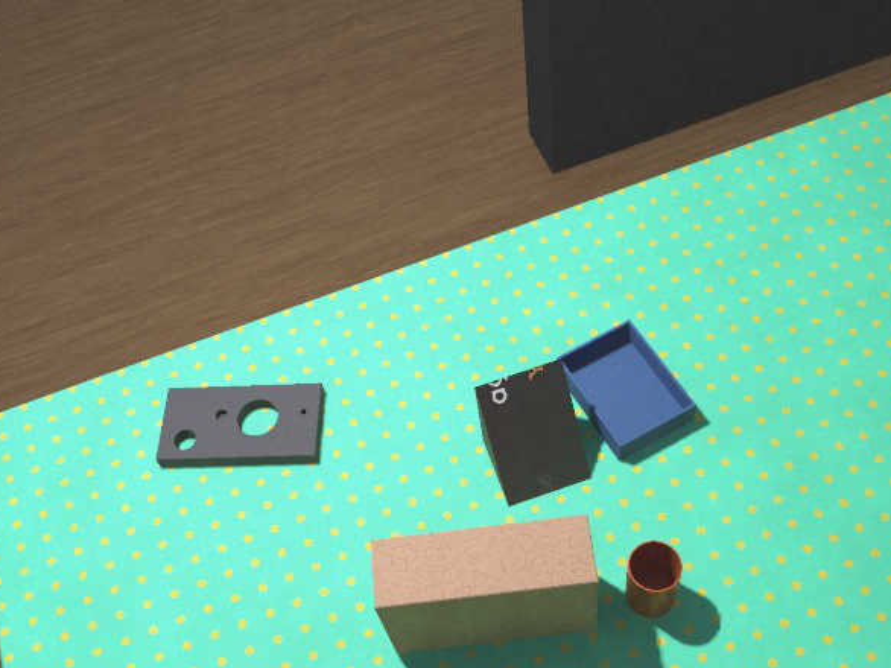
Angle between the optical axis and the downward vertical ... 33°
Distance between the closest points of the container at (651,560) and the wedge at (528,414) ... 0.08 meters
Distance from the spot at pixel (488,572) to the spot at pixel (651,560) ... 0.14 meters
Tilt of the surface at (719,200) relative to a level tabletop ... 0°
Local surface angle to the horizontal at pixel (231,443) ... 0°
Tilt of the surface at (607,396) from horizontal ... 0°
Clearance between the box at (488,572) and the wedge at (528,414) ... 0.05 meters
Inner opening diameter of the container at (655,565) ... 0.03 meters
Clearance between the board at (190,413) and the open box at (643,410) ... 0.19 meters
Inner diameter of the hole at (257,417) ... 0.03 meters
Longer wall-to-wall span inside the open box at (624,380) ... 0.09 meters
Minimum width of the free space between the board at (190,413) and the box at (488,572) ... 0.12 meters
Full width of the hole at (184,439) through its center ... 0.02 meters
